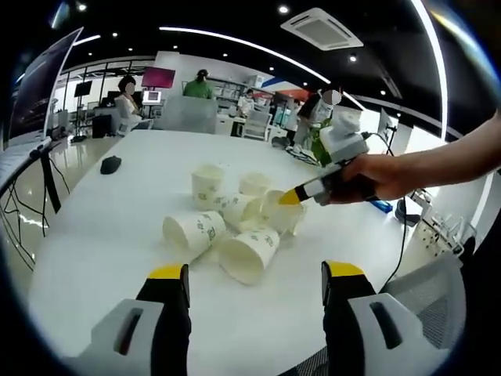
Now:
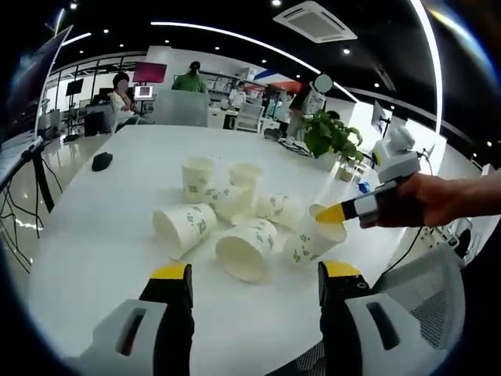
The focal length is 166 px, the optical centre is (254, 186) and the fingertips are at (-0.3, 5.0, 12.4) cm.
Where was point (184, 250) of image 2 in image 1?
[193, 256]
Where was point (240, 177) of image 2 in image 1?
[249, 186]
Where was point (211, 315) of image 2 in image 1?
[214, 319]
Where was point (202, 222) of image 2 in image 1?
[212, 229]
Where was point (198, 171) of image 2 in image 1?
[208, 179]
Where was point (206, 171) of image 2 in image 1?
[215, 180]
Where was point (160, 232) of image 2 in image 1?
[169, 238]
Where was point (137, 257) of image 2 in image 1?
[144, 262]
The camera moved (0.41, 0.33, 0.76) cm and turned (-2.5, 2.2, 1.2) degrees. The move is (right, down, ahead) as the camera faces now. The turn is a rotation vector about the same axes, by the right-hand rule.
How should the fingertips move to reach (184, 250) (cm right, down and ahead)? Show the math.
In image 1: (193, 256)
Lens distortion: too large to triangulate
Estimated depth ≈ 19.1 cm
Right of the camera ≈ -9.2 cm
Down from the camera ≈ 8.3 cm
Offset = (right, down, depth) - fingertips = (-9.2, 8.3, 19.1) - (-0.3, 5.0, 12.4) = (-8.9, 3.3, 6.7) cm
Between the fingers? no
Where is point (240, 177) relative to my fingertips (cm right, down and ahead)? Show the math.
In image 1: (249, 186)
Lens distortion: small
Without the rotation = (249, 186) rotated by (2.5, -2.2, -1.2) degrees = (243, 179)
Parallax in x = 243 - 240 = 3 px, too small to triangulate
Estimated depth ≈ 31.6 cm
Right of the camera = (x - centre x) × depth / focal length = (240 - 254) × 31.6 / 166 = -2.7 cm
Down from the camera = (y - centre y) × depth / focal length = (177 - 186) × 31.6 / 166 = -1.7 cm
Offset = (right, down, depth) - fingertips = (-2.7, -1.7, 31.6) - (-0.3, 5.0, 12.4) = (-2.4, -6.7, 19.2) cm
Between the fingers? no
